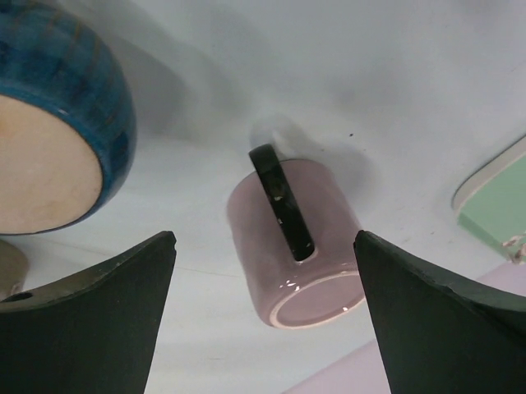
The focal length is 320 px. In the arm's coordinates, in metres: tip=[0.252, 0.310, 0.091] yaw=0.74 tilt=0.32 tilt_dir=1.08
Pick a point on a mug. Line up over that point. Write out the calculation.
Mug: pixel (294, 237)
Spot straight below the gripper: (228, 143)
Error right in the image ≈ 0.018 m
Error up in the image ≈ -0.017 m
Image right, in the arm's axes = (cos(yaw), sin(yaw)) = (cos(0.74), sin(0.74)) = (0.738, 0.674)
Image up, in the arm's axes = (-sin(yaw), cos(yaw)) = (-0.674, 0.738)
Move = error right · image right + error up · image up = 0.018 · (0.738, 0.674) + (-0.017) · (-0.674, 0.738) = (0.025, 0.000) m
Goal = tip + move = (0.252, 0.310) + (0.025, 0.000) = (0.277, 0.310) m
Distance to move = √(0.025² + 0.000²) = 0.025 m
Lined up already (within 0.02 m)? 0.025 ≥ 0.02, so no
